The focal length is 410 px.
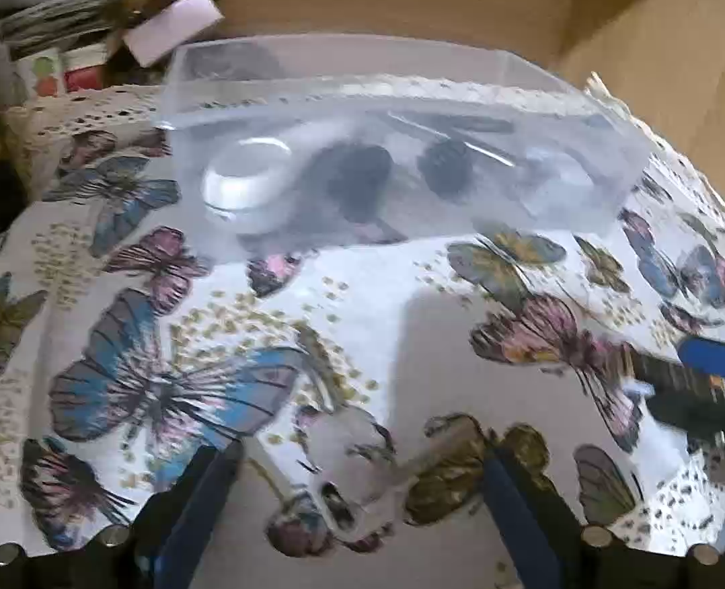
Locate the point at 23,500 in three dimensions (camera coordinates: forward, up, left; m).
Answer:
(0.085, -0.061, 0.107)

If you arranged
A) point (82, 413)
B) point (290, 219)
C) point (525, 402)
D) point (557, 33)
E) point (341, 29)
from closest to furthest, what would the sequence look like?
1. point (82, 413)
2. point (525, 402)
3. point (290, 219)
4. point (341, 29)
5. point (557, 33)

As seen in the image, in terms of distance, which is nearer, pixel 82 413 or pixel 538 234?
pixel 82 413

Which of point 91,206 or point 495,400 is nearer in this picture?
point 495,400

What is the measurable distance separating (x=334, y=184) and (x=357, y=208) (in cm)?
1.8

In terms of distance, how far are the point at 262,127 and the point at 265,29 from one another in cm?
28.5

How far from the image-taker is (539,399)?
5.76 inches

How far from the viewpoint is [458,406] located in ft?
0.464

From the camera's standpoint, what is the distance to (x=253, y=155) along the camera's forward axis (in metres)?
0.144

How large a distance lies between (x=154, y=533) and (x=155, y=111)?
0.277 metres

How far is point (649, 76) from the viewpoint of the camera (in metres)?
0.334

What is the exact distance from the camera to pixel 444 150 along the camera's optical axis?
0.167m

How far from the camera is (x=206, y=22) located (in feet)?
0.819

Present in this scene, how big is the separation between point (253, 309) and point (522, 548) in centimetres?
12.8

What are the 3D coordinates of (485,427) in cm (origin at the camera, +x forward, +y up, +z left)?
(13.6, -4.6, -4.4)

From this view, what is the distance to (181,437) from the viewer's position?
0.120 m

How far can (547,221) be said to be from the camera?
0.223 meters
